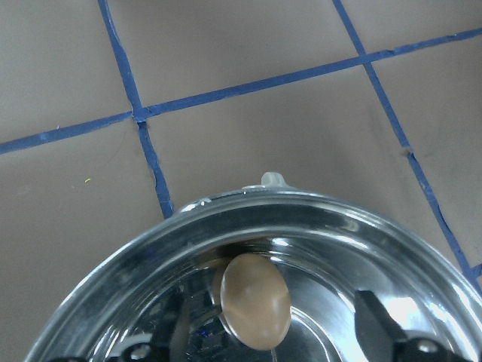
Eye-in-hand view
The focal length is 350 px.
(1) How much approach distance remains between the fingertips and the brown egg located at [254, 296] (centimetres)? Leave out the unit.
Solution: 5.4
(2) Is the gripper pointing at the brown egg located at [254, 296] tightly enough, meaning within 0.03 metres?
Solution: yes
